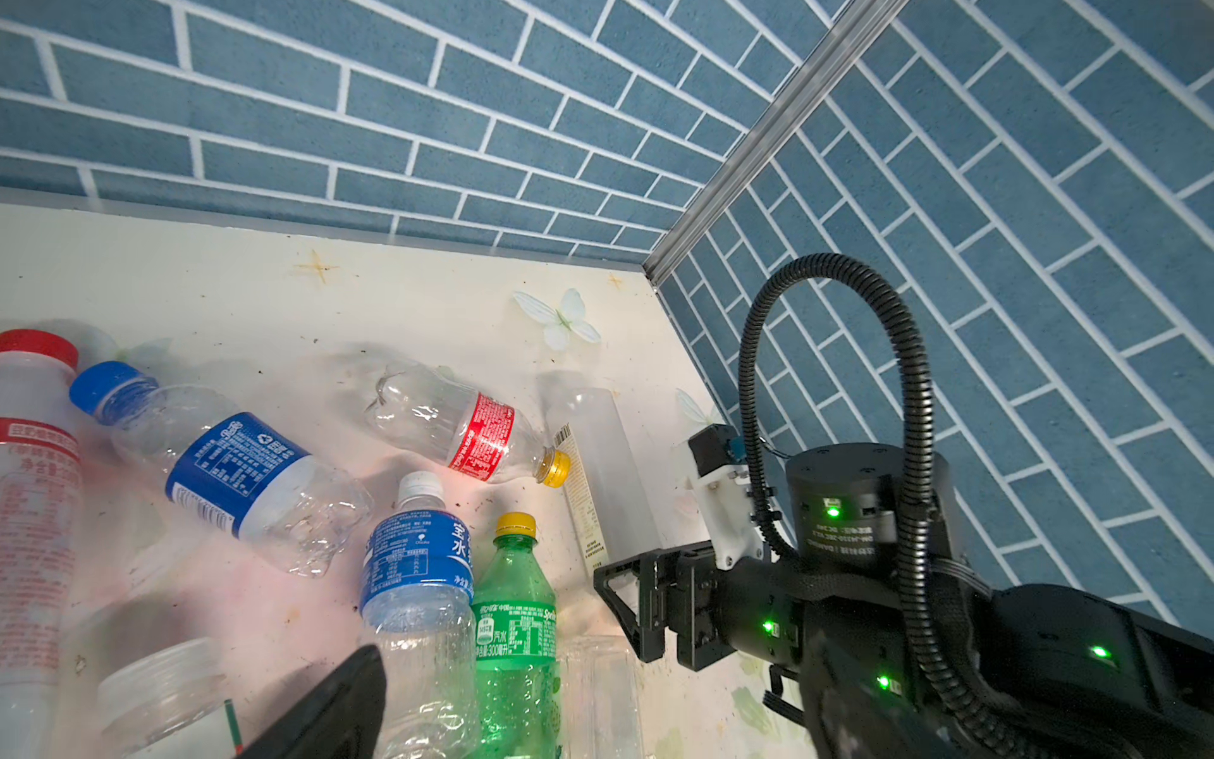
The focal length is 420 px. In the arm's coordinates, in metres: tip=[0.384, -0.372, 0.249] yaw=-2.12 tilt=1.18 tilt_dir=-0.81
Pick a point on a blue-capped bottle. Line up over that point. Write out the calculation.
Blue-capped bottle: at (200, 449)
Spot straight below the gripper: (403, 712)
Offset right in the image ≈ -0.125 m
Offset up in the image ≈ 0.107 m
Image right, in the arm's axes = (cos(yaw), sin(yaw)) = (cos(-2.12), sin(-2.12)) = (-0.522, -0.853)
Image up, in the arm's axes = (-sin(yaw), cos(yaw)) = (0.853, -0.522)
Move = offset right × image right + offset up × image up = -0.125 × (-0.522, -0.853) + 0.107 × (0.853, -0.522) = (0.157, 0.051) m
Target = tip + move = (0.384, -0.372) + (0.157, 0.051) = (0.541, -0.321) m
Length of the move = √(0.157² + 0.051²) = 0.165 m
Lined up already (within 0.02 m)? 0.165 ≥ 0.02, so no
